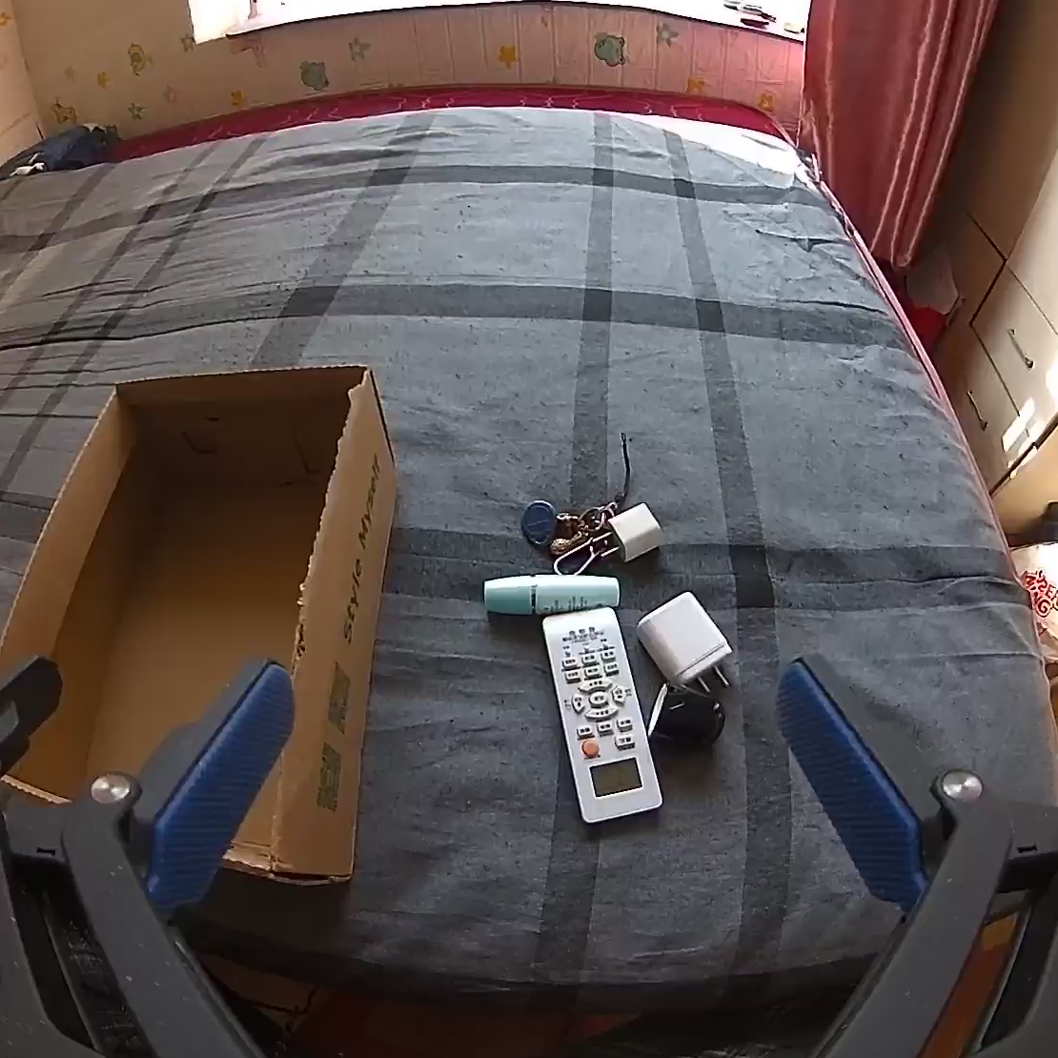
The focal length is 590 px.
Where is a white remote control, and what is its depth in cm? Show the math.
Pixel: (600, 723)
Edges: (562, 721), (639, 703)
Apparent size = √((639 - 562)² + (721 - 703)²) = 79 px
True size ≈ 4.7 cm
Depth = focal length · true size / apparent size = 590 · 4.7 / 79 = 35.1 cm
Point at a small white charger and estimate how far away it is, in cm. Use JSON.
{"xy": [681, 638], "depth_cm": 35.3}
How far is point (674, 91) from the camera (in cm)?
111.6
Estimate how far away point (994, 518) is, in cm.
43.2
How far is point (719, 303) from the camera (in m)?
0.586
